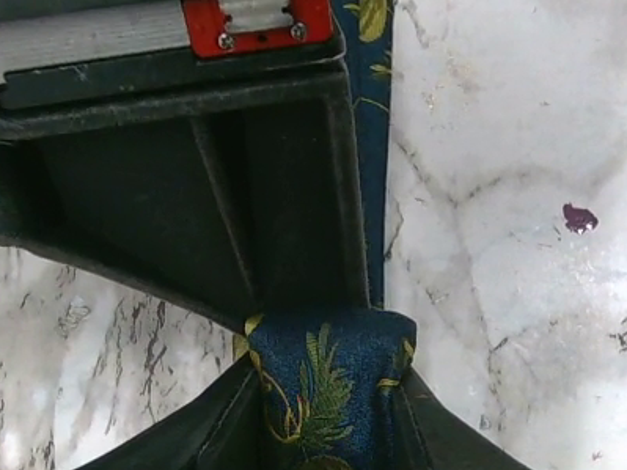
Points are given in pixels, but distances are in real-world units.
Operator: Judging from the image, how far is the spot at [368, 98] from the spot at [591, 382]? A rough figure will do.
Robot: approx. 10 centimeters
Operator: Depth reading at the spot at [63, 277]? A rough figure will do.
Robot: approx. 18 centimeters
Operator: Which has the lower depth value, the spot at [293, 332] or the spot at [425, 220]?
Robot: the spot at [293, 332]
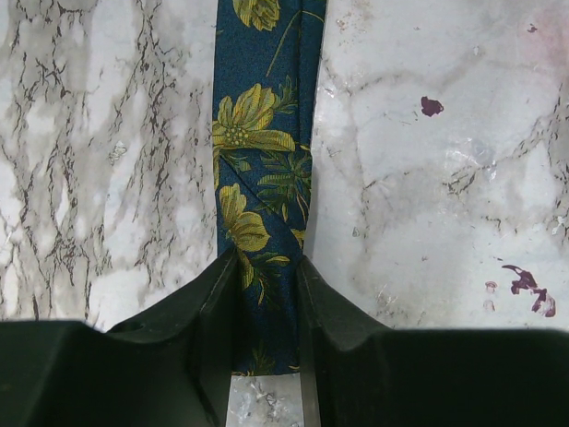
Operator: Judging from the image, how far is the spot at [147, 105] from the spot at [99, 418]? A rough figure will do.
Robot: approx. 15 centimeters
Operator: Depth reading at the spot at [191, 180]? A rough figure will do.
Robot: approx. 16 centimeters
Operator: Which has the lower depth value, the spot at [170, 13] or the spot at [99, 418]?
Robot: the spot at [99, 418]
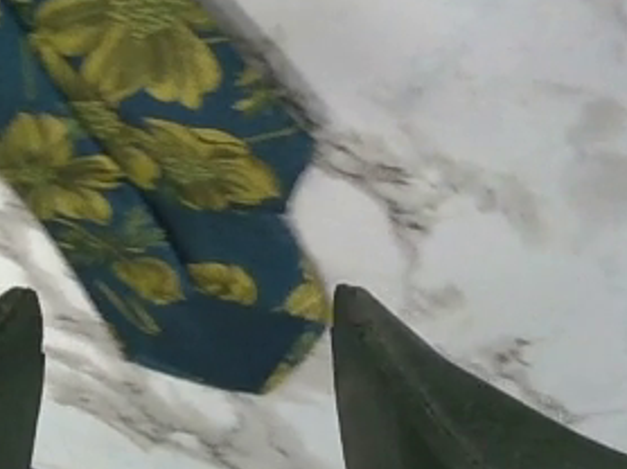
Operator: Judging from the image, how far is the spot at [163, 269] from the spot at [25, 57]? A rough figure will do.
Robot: approx. 8 centimeters
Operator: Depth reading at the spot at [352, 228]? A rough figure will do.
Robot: approx. 25 centimeters
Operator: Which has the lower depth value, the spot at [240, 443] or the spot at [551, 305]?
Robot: the spot at [551, 305]
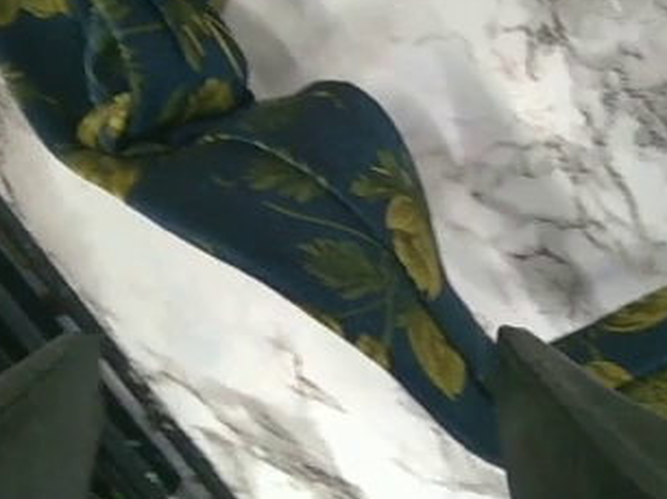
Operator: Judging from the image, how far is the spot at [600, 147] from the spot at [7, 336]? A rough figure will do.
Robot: approx. 23 centimeters
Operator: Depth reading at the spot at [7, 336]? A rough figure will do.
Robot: approx. 33 centimeters
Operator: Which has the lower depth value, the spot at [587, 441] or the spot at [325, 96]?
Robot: the spot at [587, 441]
